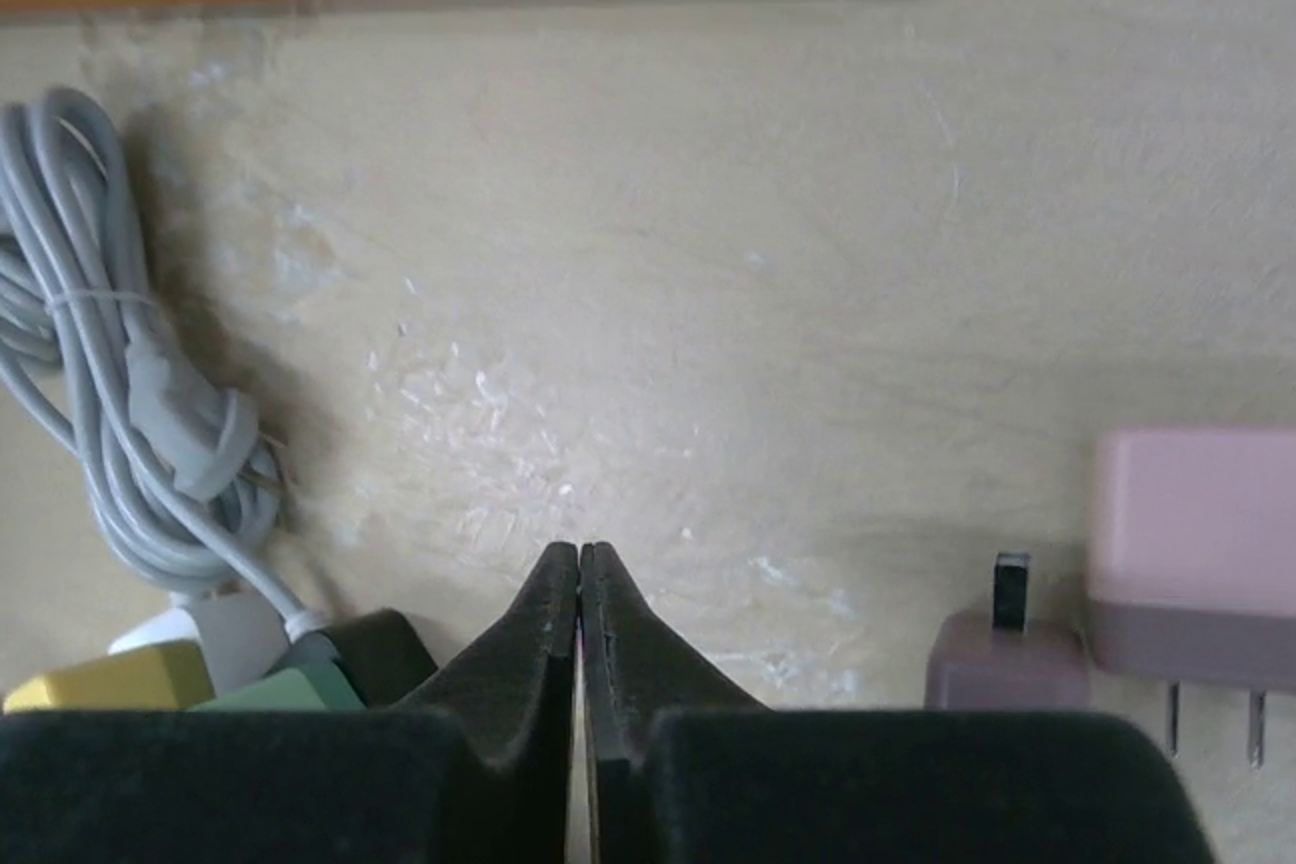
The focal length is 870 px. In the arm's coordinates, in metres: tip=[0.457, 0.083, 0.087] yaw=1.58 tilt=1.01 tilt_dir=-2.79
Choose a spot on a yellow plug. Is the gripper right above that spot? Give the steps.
Yellow plug: at (151, 679)
Going straight down, the gripper lands at: (722, 535)
Error right in the picture ≈ -0.144 m
Error up in the picture ≈ -0.041 m
Picture right, in the arm's axes = (cos(yaw), sin(yaw)) = (cos(1.58), sin(1.58)) = (-0.009, 1.000)
Picture up, in the arm's axes = (-sin(yaw), cos(yaw)) = (-1.000, -0.009)
Move = error right × picture right + error up × picture up = -0.144 × (-0.009, 1.000) + (-0.041) × (-1.000, -0.009) = (0.042, -0.144) m
Target = tip + move = (0.457, 0.083) + (0.042, -0.144) = (0.499, -0.061) m
Length of the move = √(0.042² + (-0.144)²) = 0.150 m
Lined up (within 0.02 m)? 0.150 ≥ 0.02, so no
